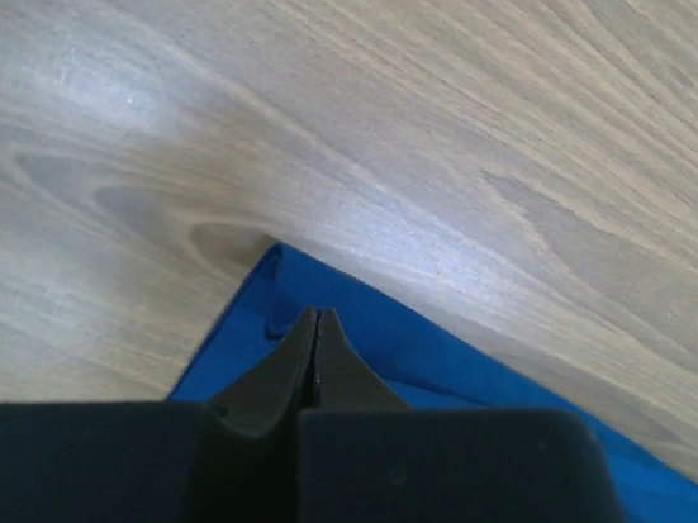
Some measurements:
[request] need distance pixel (x=625, y=248) to pixel (x=392, y=65)
Measure in m.
[reply] 0.155
[request] What's the camera's distance to pixel (x=280, y=155) in m?
[reply] 0.194
[request] Please tell me the depth of pixel (x=625, y=248) as seen from the camera. Measure in m.
[reply] 0.256
